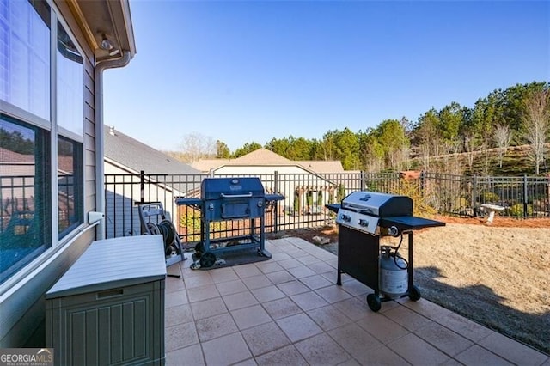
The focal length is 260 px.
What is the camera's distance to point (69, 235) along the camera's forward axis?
2.05 meters

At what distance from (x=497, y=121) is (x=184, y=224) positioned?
2425 centimetres

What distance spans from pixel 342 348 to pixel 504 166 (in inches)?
829

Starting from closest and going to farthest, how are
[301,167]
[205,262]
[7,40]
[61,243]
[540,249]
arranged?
[7,40] < [61,243] < [205,262] < [540,249] < [301,167]

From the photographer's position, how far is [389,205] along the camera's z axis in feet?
7.92

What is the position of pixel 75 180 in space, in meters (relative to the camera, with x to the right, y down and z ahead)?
(-1.79, -0.02, 2.30)

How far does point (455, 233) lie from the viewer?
526cm

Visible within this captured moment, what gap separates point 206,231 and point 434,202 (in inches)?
310

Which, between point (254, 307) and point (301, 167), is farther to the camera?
point (301, 167)

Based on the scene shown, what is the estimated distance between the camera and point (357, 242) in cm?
269

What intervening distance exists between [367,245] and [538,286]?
223cm

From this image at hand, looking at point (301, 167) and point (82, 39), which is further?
point (301, 167)

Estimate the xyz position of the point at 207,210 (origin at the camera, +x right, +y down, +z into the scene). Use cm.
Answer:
(-93, 38, 353)

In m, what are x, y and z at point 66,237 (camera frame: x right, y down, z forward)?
(-1.60, 0.42, 1.98)

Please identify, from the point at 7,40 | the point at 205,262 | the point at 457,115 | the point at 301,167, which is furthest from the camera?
the point at 457,115

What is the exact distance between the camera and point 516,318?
2307 mm

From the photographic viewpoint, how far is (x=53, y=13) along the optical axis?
1764mm

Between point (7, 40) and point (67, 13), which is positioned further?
point (67, 13)

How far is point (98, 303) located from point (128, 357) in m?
0.33

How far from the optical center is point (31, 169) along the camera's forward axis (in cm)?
144

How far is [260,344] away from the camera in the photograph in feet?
6.53

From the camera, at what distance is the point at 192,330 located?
7.10 feet

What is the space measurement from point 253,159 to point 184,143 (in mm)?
17919
